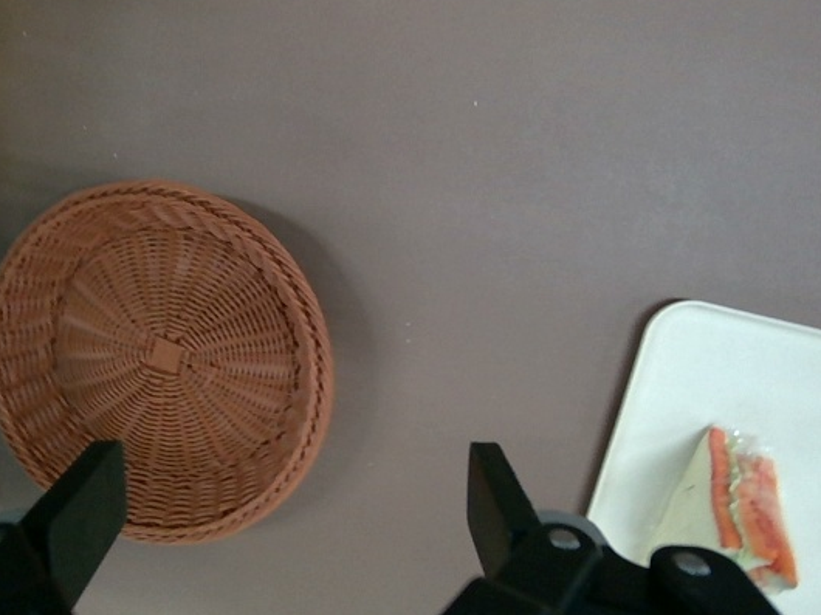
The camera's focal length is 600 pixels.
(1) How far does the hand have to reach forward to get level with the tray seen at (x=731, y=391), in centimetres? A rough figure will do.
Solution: 29 centimetres
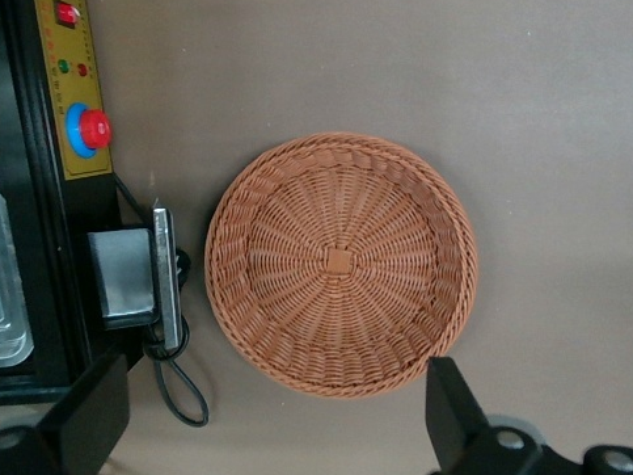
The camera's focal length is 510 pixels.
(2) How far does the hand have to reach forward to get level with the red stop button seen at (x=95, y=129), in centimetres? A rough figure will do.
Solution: 38 centimetres
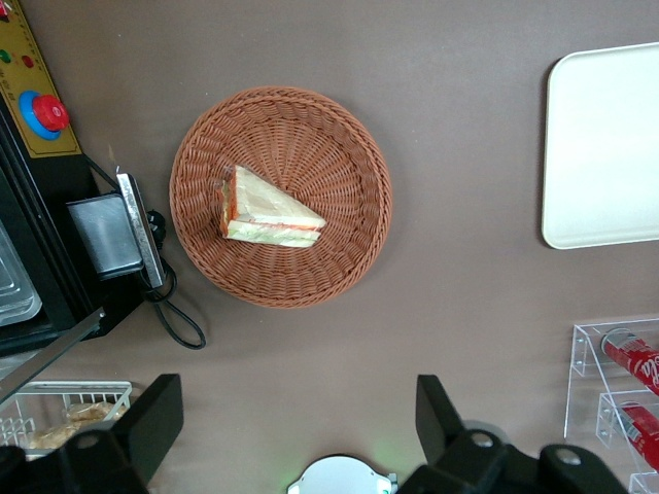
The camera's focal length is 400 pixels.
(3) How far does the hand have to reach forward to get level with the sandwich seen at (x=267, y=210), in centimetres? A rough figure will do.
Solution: 33 centimetres
